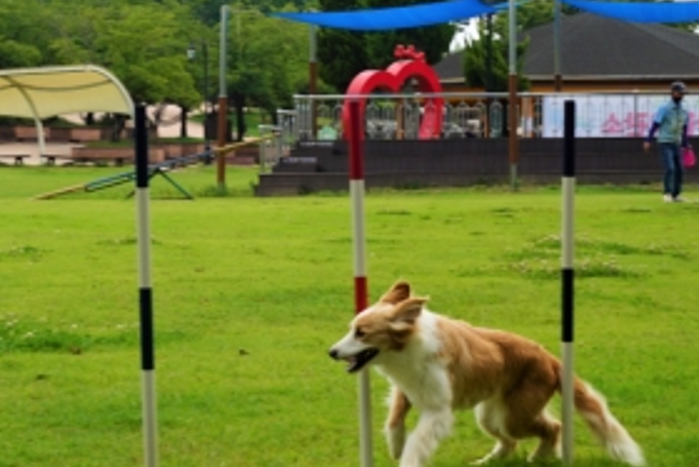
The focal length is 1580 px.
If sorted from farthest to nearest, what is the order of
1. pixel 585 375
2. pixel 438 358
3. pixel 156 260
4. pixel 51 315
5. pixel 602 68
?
1. pixel 602 68
2. pixel 156 260
3. pixel 51 315
4. pixel 585 375
5. pixel 438 358

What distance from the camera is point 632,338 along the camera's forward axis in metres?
11.3

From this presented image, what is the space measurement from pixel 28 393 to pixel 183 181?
98.6 ft

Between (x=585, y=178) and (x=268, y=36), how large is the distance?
37.2 metres

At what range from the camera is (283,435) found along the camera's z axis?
7.99 metres

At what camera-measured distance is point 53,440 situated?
7.90 meters

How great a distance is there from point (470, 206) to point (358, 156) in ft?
65.1

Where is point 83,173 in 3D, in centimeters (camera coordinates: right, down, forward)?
(-768, -173, 4520)

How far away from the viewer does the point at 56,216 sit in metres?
24.2

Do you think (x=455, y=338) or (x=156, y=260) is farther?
(x=156, y=260)

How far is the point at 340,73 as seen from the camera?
6033 centimetres

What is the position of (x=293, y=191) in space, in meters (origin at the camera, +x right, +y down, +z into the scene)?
(-1.16, -0.87, 32.51)

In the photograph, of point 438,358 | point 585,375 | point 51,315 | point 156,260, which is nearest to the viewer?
point 438,358

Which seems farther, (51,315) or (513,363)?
(51,315)

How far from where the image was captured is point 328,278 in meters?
14.8

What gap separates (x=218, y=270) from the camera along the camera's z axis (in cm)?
1565

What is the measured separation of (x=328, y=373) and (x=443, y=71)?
52282 millimetres

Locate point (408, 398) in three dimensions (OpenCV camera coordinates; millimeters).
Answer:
(248, 708, 6869)

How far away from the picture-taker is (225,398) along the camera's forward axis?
900 centimetres

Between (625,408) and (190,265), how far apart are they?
26.5 ft

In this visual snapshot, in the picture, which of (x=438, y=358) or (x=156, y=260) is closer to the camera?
(x=438, y=358)

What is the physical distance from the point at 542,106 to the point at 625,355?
25975 millimetres

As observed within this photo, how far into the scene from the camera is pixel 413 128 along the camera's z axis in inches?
1376
